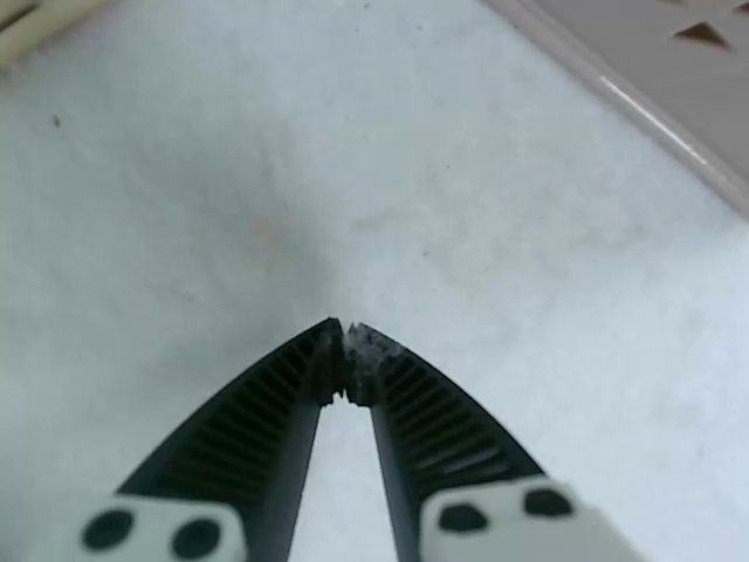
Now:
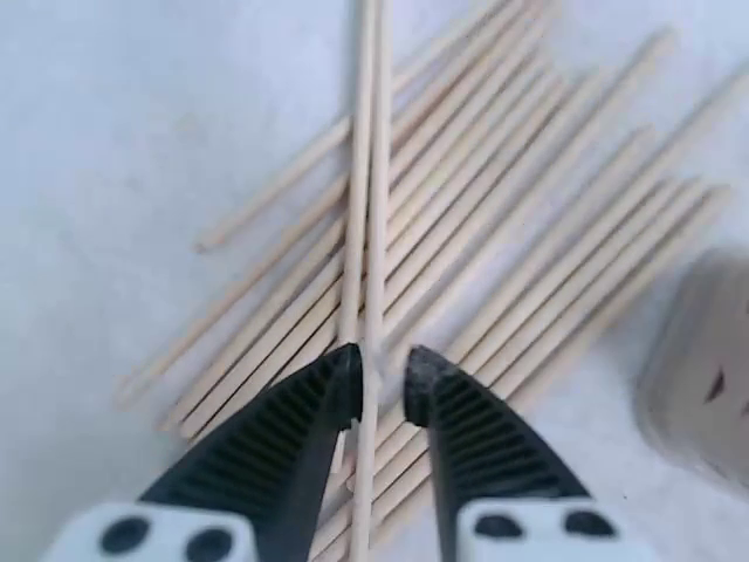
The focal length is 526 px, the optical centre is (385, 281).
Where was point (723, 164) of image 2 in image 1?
out of view
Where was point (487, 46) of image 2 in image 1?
out of view
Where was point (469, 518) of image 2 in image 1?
on the gripper
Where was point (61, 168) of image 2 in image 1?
out of view
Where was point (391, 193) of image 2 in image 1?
out of view
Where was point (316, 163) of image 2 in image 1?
out of view
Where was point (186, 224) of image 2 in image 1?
out of view
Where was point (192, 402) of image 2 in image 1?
out of view
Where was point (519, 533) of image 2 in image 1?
on the gripper
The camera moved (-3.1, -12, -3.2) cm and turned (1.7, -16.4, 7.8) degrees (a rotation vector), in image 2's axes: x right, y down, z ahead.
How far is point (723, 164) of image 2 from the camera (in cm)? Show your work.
Same point in image 1: out of view, so can't triangulate
Estimated depth ≈ 17.4 cm
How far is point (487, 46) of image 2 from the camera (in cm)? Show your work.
Same point in image 1: out of view, so can't triangulate
Estimated depth ≈ 17.9 cm
